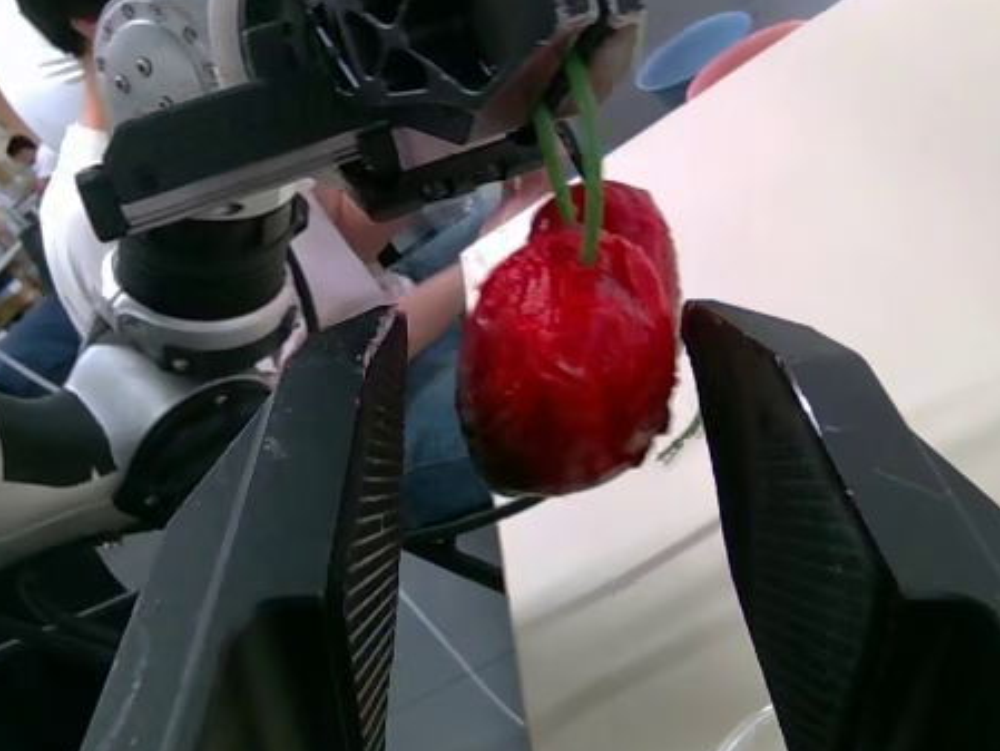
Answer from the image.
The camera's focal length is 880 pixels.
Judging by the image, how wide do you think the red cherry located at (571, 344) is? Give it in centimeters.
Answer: 2.3 cm
